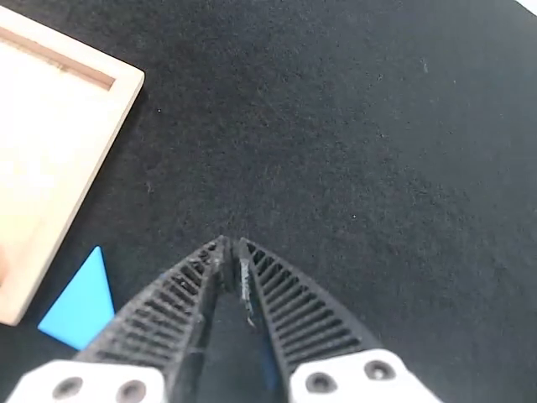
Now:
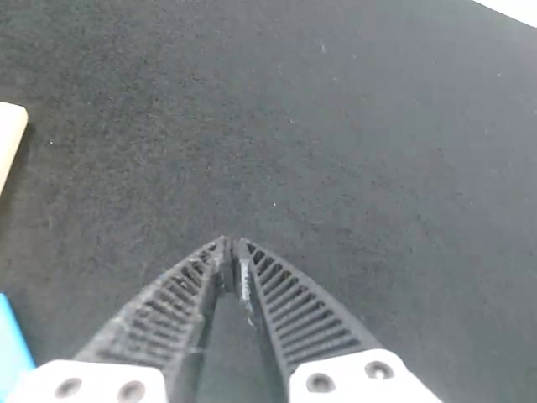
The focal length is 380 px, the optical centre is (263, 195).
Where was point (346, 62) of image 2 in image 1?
[447, 86]
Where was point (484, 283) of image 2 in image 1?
out of view
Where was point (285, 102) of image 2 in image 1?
[380, 115]
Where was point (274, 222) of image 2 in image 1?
[350, 234]
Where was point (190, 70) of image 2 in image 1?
[295, 64]
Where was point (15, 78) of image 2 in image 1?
[136, 41]
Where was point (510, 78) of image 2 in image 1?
out of view
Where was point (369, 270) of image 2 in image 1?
[434, 303]
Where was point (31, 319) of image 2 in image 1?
[117, 275]
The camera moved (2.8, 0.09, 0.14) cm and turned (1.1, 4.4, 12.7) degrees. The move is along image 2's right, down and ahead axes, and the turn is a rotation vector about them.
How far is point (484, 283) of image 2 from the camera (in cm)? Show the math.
Same point in image 1: out of view, so can't triangulate
Depth: about 23.0 cm
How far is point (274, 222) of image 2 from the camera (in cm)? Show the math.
Same point in image 1: (350, 234)
Lens distortion: small
With the camera's turn undone = (350, 234) rotated by (-1.1, -4.4, -12.7) degrees = (327, 224)
Disparity in x = 327 - 274 = 53 px
Pixels from centre = 327 - 263 = 64 px
Depth = (focal length * move right - pixels from centre * move ahead) / disparity = (380 * 2.8 - 64 * 0.14) / 53 = (1064 - 8.96) / 53 = 1055.04 / 53 = 19.9 cm
